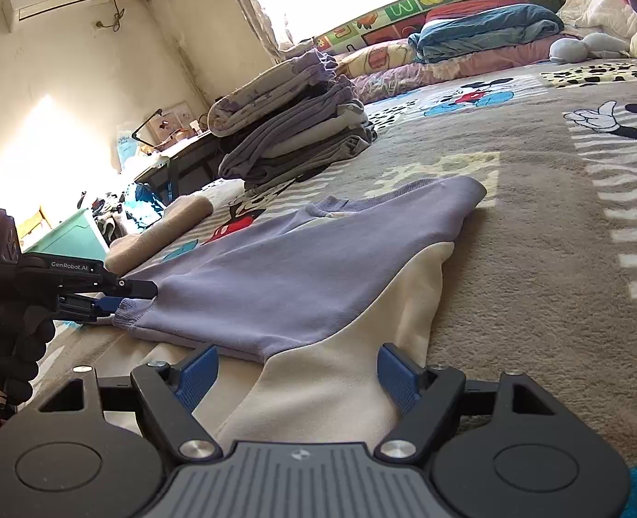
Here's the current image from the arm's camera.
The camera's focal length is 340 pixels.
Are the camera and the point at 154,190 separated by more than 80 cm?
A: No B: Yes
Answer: B
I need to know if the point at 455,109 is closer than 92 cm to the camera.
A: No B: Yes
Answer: B
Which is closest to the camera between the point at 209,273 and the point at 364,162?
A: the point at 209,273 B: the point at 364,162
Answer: A
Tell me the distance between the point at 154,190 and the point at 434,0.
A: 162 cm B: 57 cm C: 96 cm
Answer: A
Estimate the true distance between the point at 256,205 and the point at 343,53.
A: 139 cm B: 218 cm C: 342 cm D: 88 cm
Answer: A
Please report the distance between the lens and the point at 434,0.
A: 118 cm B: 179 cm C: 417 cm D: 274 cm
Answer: A
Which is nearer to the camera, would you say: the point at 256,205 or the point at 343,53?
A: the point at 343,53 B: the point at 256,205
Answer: B
